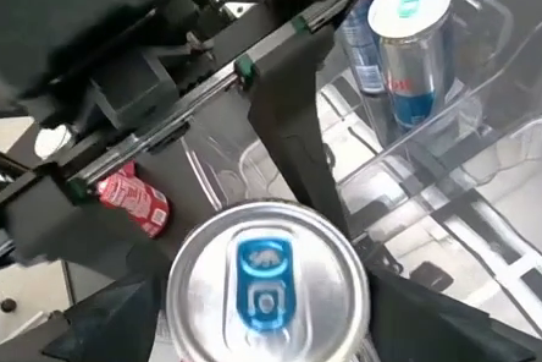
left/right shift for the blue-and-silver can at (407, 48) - right by 119 millimetres
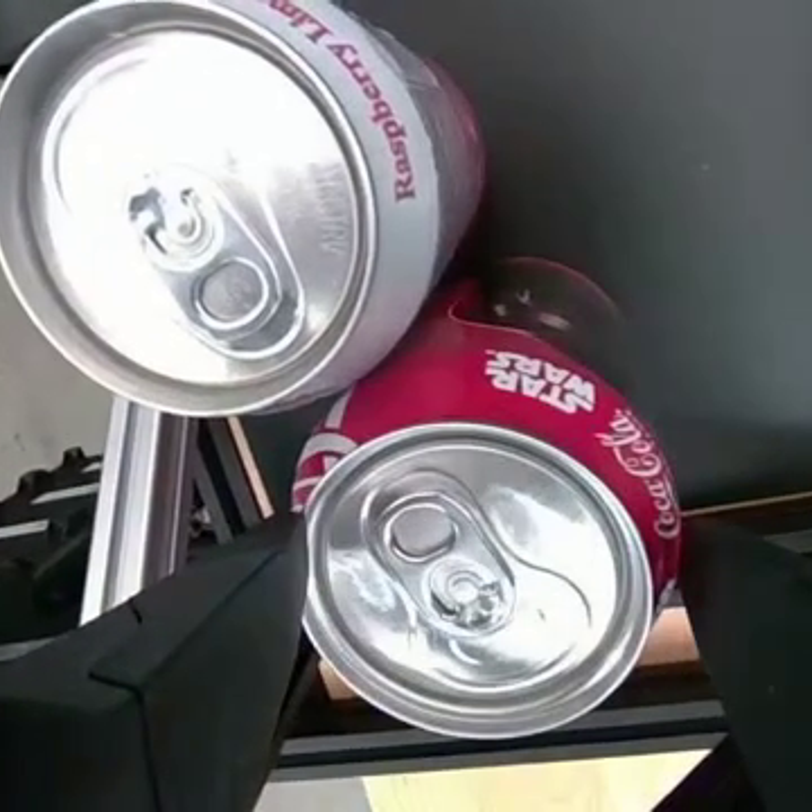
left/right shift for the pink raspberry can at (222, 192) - left by 39 millimetres
